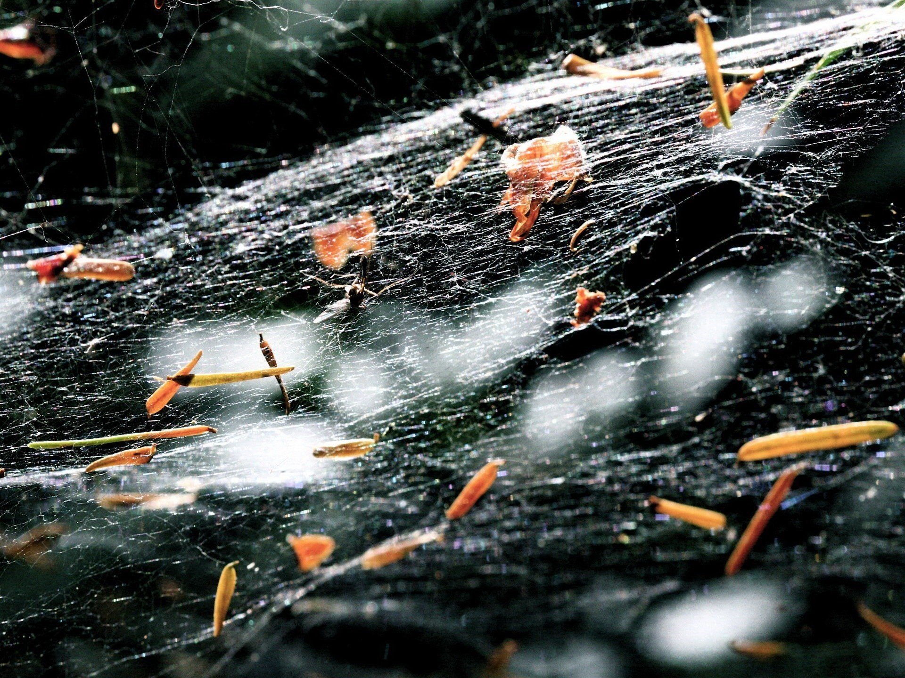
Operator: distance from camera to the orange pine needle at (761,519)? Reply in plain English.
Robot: 41 mm or so.
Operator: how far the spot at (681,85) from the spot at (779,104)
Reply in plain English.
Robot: Somewhere around 11 mm.
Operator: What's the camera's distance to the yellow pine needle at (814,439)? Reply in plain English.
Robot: Maybe 42 mm.
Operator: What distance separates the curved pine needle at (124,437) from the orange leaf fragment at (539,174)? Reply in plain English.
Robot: My estimate is 45 mm.
